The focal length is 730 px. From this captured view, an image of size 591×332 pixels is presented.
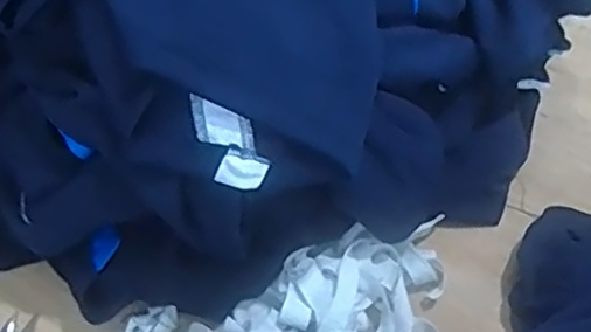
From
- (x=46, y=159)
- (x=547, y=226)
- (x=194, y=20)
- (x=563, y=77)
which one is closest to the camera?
(x=194, y=20)

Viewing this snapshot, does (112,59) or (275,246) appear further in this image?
(275,246)

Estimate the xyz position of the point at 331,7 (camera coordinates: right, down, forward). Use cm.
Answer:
(2.4, -10.6, 49.6)

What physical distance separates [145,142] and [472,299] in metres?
0.30

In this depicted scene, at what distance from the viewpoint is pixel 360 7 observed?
50.9 centimetres

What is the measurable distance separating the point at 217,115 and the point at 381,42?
0.424 ft

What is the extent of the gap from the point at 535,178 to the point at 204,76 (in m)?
0.36

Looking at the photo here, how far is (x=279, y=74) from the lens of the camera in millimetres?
479

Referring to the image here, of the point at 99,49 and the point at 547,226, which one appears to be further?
the point at 547,226

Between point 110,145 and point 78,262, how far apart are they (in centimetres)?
13.6

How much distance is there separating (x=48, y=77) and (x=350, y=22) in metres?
0.21

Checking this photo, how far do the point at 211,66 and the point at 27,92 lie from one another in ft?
0.53

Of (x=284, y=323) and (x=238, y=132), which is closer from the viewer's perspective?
(x=238, y=132)

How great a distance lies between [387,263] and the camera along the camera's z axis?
23.71 inches

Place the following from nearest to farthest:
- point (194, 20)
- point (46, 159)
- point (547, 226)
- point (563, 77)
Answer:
1. point (194, 20)
2. point (46, 159)
3. point (547, 226)
4. point (563, 77)

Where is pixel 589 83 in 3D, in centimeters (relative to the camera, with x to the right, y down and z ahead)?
(30.6, -8.6, 75.8)

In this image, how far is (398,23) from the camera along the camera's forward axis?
53.6 cm

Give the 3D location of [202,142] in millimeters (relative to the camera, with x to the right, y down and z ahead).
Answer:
(-60, -15, 478)

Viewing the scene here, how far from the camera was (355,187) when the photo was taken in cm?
53.9

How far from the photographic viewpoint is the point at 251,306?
0.59 metres

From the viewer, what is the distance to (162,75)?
0.47 meters

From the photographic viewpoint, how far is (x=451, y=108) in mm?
622

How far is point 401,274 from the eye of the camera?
600mm
